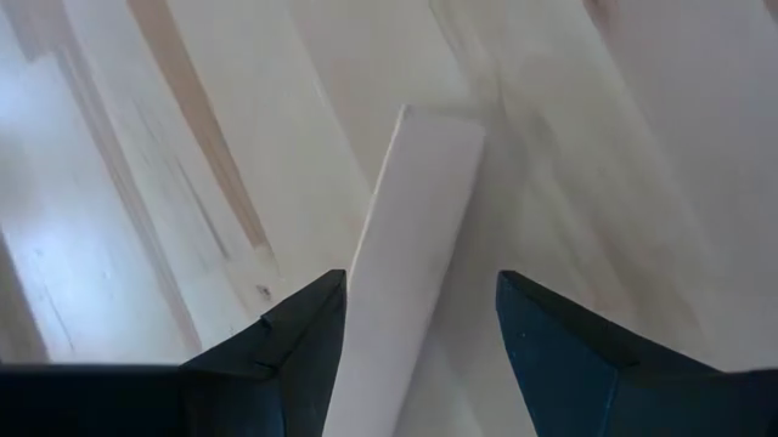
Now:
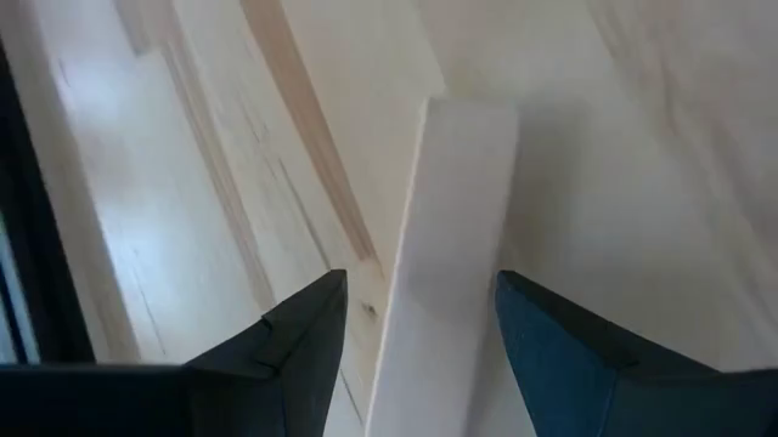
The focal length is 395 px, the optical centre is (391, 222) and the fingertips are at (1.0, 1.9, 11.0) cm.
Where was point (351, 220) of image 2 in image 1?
[245, 213]
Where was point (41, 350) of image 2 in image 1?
out of view
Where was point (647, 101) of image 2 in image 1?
[484, 92]
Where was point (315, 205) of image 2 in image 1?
[211, 201]
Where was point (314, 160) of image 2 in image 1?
[209, 159]
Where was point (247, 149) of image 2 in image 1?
[145, 149]
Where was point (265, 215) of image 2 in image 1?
[166, 212]
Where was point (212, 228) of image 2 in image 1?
[115, 227]
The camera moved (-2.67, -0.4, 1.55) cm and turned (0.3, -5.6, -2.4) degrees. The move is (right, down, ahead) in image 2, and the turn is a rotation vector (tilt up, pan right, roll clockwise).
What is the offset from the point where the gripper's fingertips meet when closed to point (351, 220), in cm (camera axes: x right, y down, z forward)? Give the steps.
In image 1: (245, 213)
Lens distortion: small
With the camera's turn undone = (245, 213) rotated by (-0.3, 5.6, 2.4) degrees = (288, 210)
Parallax in x = 288 − 351 = -63 px
Pixels from centre = 288 − 391 = -103 px
Depth = (focal length × move right − pixels from centre × move ahead) ÷ parallax = (395 × (-2.67) − (-103) × 1.55) ÷ (-63) = (-1054.65 − (-159.65)) ÷ (-63) = -895 ÷ (-63) = 14.2 cm
Right of the camera = (x − centre x) × depth ÷ focal length = (351 − 391) × 14.2 ÷ 395 = -1.4 cm
Down from the camera = (y − centre y) × depth ÷ focal length = (220 − 222) × 14.2 ÷ 395 = -0.1 cm
From the fingertips = (right, down, depth) − fingertips = (-1.4, -0.1, 14.2) − (1.0, 1.9, 11.0) = (-2.4, -2.0, 3.2) cm
Between the fingers? no
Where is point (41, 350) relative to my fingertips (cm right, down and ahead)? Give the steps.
In image 1: out of view, so can't triangulate
Depth by eye ≈ 16.9 cm
Right of the camera ≈ -15.2 cm
Down from the camera ≈ 5.6 cm
From the fingertips = (right, down, depth) − fingertips = (-15.2, 5.6, 16.9) − (1.0, 1.9, 11.0) = (-16.2, 3.7, 5.9) cm
Between the fingers? no
